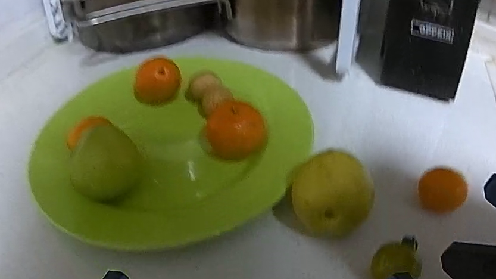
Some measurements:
Along the camera's viewing axis, the green apple near <333, 191> is 19.5 cm out.
The real-world width of the green apple near <333, 191> is close to 4.7 cm.
The distance from the camera to the green plate near <190, 196> comes out to 24.0 cm.
